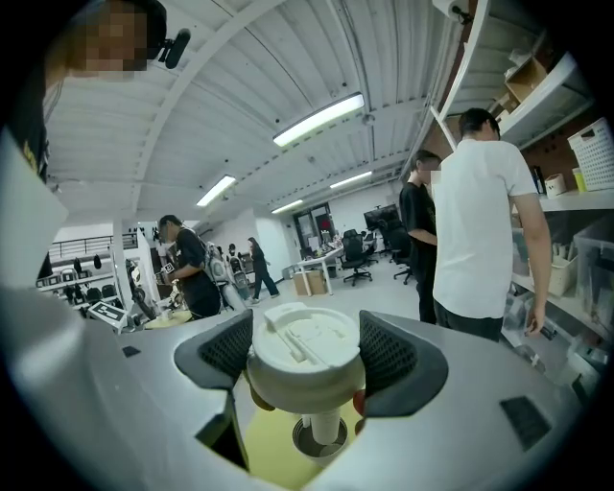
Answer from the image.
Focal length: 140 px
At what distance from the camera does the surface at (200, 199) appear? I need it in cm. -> ~245.0 cm
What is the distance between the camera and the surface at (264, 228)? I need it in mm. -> ~4853 mm
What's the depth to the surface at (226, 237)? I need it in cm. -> ~510.3 cm
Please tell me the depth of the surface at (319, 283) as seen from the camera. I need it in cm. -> ~286.1 cm
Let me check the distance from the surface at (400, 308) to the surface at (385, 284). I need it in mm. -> ~899 mm
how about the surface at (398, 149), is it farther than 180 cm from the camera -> yes
